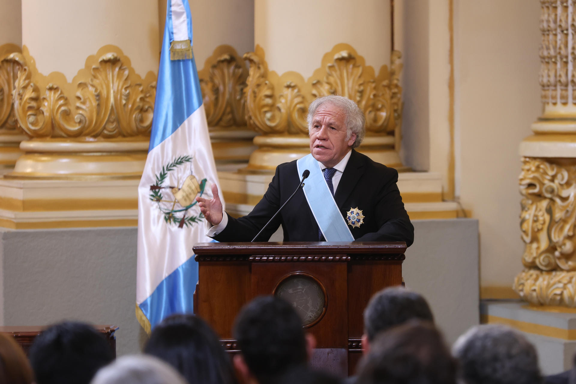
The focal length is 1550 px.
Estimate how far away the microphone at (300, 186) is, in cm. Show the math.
Edges: (308, 170), (253, 241)
Actual size across the view ~ 38.1 cm
Apparent size = sqrt((308 - 253)**2 + (241 - 170)**2) = 90 px
Depth = focal length * actual size / apparent size = 1550 * 38.1 / 90 = 656.2 cm
